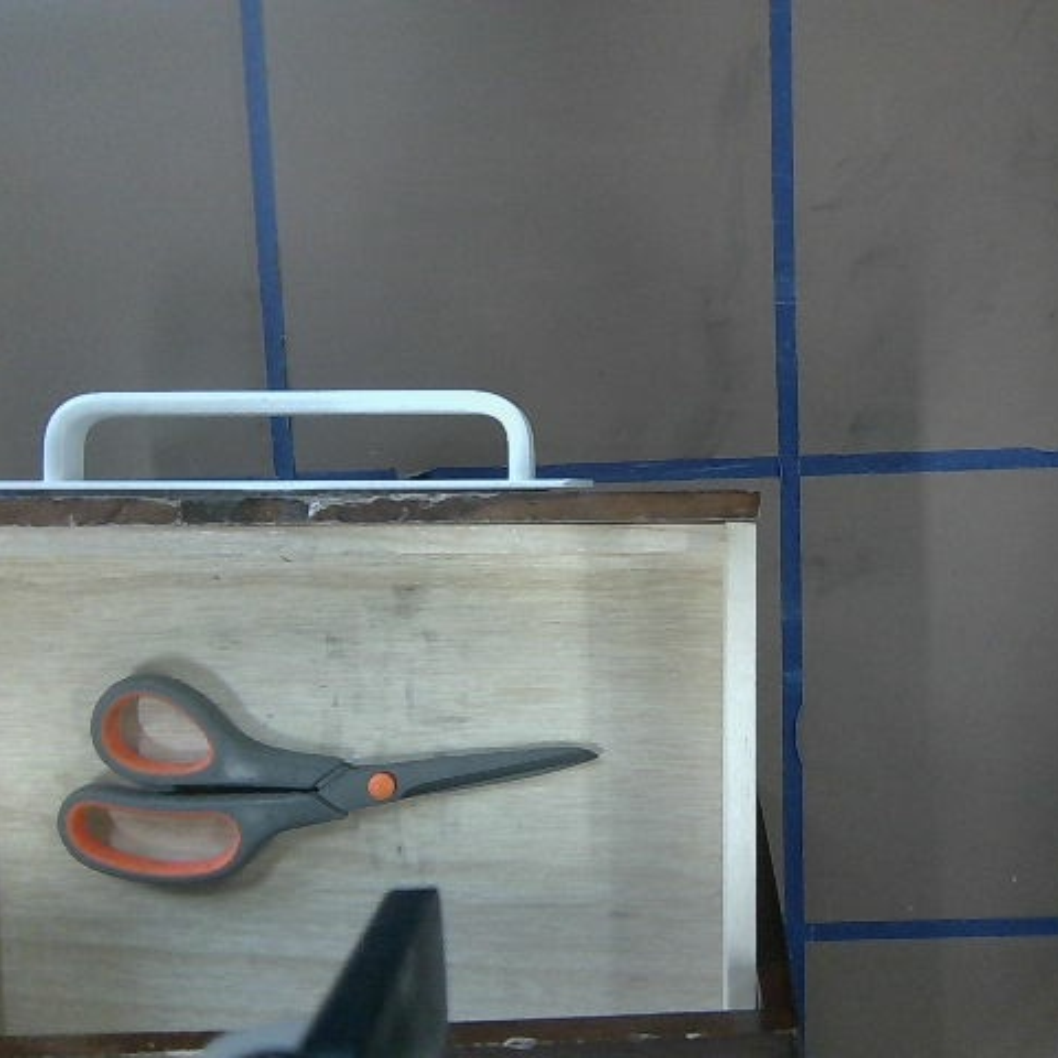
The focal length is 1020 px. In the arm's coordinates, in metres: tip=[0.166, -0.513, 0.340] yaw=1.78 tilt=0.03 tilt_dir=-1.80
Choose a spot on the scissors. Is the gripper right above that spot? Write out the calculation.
Scissors: at (212, 799)
Where the gripper would land: (724, 659)
Error right in the picture ≈ -0.192 m
Error up in the picture ≈ -0.057 m
Picture right, in the arm's axes = (cos(yaw), sin(yaw)) = (cos(1.78), sin(1.78)) = (-0.208, 0.978)
Picture up, in the arm's axes = (-sin(yaw), cos(yaw)) = (-0.978, -0.208)
Move = error right * picture right + error up * picture up = -0.192 * (-0.208, 0.978) + (-0.057) * (-0.978, -0.208) = (0.096, -0.176) m
New position = tip + move = (0.166, -0.513) + (0.096, -0.176) = (0.262, -0.689) m
Distance to move = sqrt(0.096^2 + (-0.176)^2) = 0.200 m
Lined up (within 0.02 m)? 0.200 >= 0.02, so no
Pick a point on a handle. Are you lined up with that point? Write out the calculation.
Handle: at (192, 748)
Where the gripper would land: (724, 659)
Error right in the picture ≈ -0.203 m
Error up in the picture ≈ -0.041 m
Picture right, in the arm's axes = (cos(yaw), sin(yaw)) = (cos(1.78), sin(1.78)) = (-0.208, 0.978)
Picture up, in the arm's axes = (-sin(yaw), cos(yaw)) = (-0.978, -0.208)
Move = error right * picture right + error up * picture up = -0.203 * (-0.208, 0.978) + (-0.041) * (-0.978, -0.208) = (0.082, -0.190) m
New position = tip + move = (0.166, -0.513) + (0.082, -0.190) = (0.248, -0.703) m
Distance to move = sqrt(0.082^2 + (-0.190)^2) = 0.207 m
Lined up (within 0.02 m)? 0.207 >= 0.02, so no
